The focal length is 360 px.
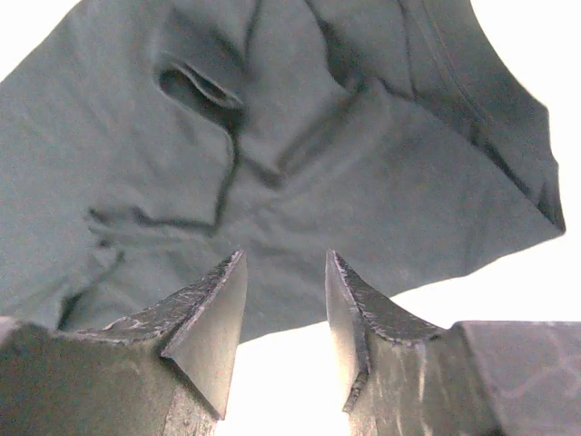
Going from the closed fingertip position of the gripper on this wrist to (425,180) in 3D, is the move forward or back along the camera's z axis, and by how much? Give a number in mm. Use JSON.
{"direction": "forward", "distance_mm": 58}

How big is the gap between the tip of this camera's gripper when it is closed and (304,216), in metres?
0.087

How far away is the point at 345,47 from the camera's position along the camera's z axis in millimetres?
193

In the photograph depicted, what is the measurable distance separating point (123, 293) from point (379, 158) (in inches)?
9.20

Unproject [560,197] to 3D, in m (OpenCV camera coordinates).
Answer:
(0.145, -0.010, 0.195)

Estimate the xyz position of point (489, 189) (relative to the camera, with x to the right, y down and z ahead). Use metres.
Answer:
(0.108, -0.015, 0.200)

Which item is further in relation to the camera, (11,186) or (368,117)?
(11,186)

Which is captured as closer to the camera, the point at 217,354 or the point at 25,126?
the point at 217,354

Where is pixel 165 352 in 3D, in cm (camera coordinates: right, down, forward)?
(-2.3, 2.4, 6.2)

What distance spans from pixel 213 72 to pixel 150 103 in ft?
0.169

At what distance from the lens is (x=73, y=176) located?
0.880ft

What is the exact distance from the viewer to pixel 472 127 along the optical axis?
193 mm

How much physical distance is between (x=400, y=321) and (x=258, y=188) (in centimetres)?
16.9

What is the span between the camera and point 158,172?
249 mm

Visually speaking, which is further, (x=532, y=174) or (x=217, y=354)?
(x=532, y=174)

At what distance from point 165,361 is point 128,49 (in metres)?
0.225

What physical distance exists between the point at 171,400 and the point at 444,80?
7.52 inches

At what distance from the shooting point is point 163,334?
0.066m

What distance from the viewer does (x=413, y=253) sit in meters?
0.224

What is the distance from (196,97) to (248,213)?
8.0cm

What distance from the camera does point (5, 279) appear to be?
12.87 inches

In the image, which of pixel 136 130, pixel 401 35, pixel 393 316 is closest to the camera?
pixel 393 316

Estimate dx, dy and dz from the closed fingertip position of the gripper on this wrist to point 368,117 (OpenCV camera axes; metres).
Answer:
(0.045, -0.074, 0.054)

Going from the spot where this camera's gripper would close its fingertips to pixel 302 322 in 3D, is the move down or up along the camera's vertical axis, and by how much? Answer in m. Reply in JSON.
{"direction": "down", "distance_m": 0.060}

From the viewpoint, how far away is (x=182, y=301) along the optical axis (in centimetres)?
9.2

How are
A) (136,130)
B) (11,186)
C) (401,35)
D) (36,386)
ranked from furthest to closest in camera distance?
(11,186) → (136,130) → (401,35) → (36,386)

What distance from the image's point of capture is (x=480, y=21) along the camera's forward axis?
0.176 m
